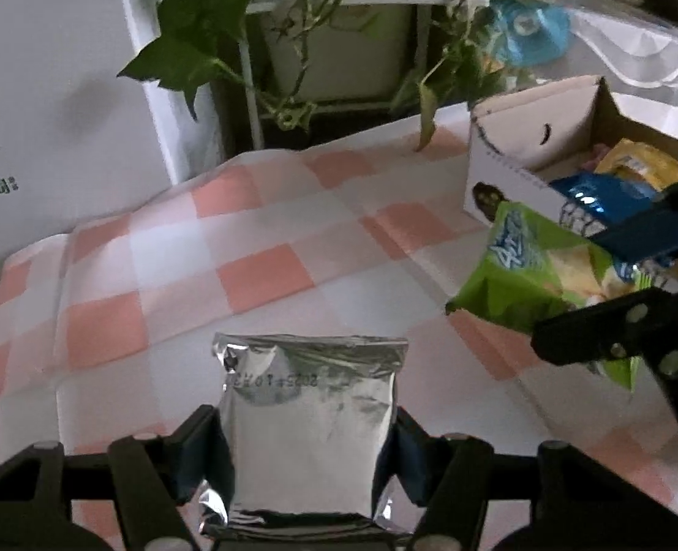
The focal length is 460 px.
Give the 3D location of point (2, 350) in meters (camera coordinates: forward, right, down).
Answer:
(0.254, -0.234, 0.049)

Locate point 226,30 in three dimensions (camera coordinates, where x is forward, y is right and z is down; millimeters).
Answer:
(291, -77, -178)

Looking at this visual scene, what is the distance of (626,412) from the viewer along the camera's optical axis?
0.20m

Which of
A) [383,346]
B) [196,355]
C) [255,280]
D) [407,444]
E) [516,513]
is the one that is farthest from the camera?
[255,280]

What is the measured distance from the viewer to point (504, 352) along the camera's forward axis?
0.24 metres

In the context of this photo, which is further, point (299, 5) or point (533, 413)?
point (299, 5)

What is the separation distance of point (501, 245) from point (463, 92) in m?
0.32

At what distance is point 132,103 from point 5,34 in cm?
12.5

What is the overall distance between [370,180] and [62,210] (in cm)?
27.5

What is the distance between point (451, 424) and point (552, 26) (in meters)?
0.45

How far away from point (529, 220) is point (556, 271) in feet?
0.09

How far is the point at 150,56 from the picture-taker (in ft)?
0.85

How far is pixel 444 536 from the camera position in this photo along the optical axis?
0.06 metres

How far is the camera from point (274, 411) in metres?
0.12

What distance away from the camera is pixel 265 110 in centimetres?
60.2

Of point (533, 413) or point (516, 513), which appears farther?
point (533, 413)

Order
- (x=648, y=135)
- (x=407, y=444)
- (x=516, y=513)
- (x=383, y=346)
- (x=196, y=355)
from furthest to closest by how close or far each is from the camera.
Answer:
(x=648, y=135)
(x=196, y=355)
(x=516, y=513)
(x=383, y=346)
(x=407, y=444)

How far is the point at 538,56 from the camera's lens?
0.45 m

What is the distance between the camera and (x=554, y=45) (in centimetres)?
43.0

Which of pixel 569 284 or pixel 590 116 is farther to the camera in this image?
pixel 590 116

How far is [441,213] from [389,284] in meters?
0.09

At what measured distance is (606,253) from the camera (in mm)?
158

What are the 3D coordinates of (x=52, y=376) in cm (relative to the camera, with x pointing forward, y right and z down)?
(23.2, -17.2, 5.9)
